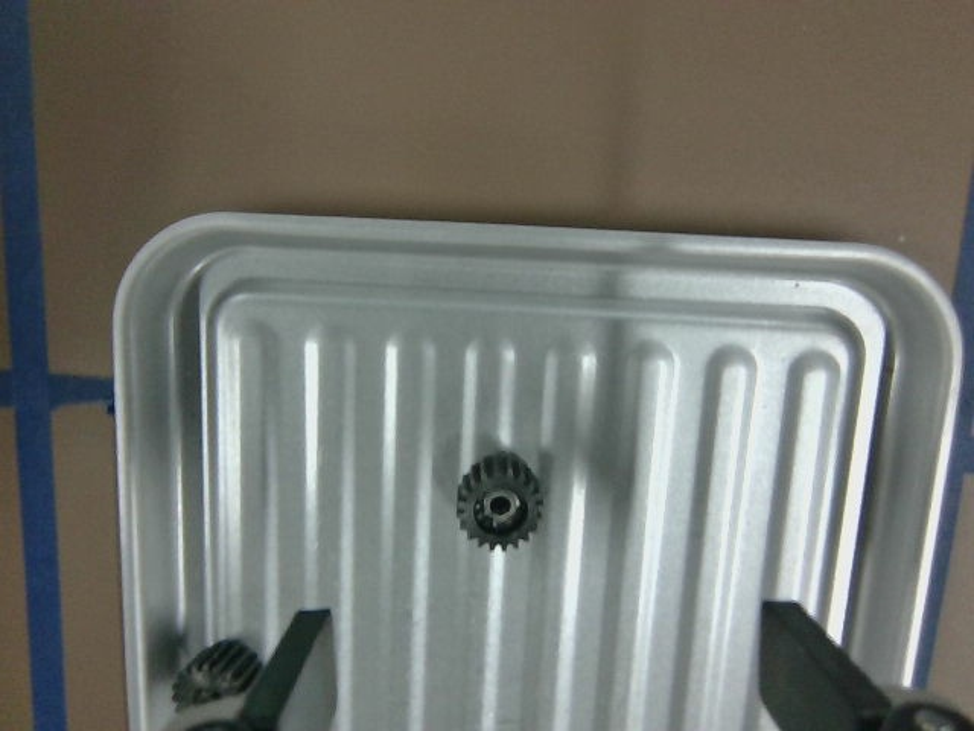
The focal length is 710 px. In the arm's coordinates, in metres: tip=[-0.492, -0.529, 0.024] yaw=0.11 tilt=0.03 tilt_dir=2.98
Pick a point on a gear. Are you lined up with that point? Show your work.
Gear: pixel (498, 495)
Spot straight below the gripper: (537, 572)
Gap right in the image ≈ -0.009 m
Gap up in the image ≈ 0.024 m
Image right, in the arm's axes = (cos(yaw), sin(yaw)) = (cos(0.11), sin(0.11)) = (0.994, 0.110)
Image up, in the arm's axes = (-sin(yaw), cos(yaw)) = (-0.110, 0.994)
Move = gap right * image right + gap up * image up = -0.009 * (0.994, 0.110) + 0.024 * (-0.110, 0.994) = (-0.012, 0.023) m
New position = tip + move = (-0.492, -0.529) + (-0.012, 0.023) = (-0.504, -0.506) m
Length of the move = sqrt((-0.012)^2 + 0.023^2) = 0.026 m
Lined up (within 0.02 m)? 0.026 >= 0.02, so no
